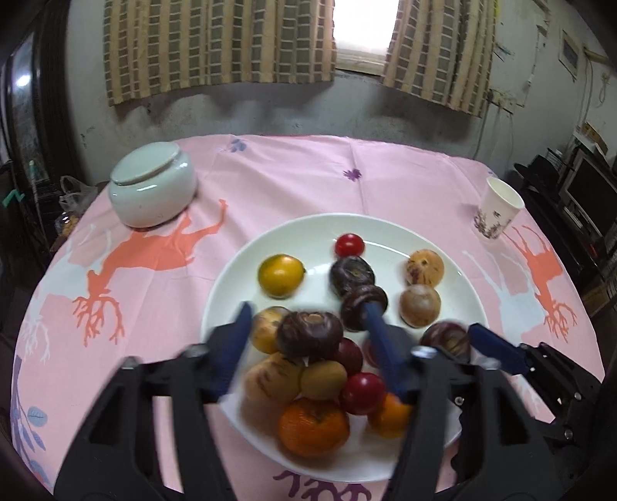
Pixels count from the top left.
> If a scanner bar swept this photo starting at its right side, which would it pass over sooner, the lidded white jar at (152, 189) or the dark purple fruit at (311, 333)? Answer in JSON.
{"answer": "the dark purple fruit"}
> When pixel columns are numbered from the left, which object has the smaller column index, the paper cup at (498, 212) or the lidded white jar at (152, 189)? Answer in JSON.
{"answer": "the lidded white jar"}
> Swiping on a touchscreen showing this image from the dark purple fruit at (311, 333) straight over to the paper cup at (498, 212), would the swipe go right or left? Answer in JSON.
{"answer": "right"}
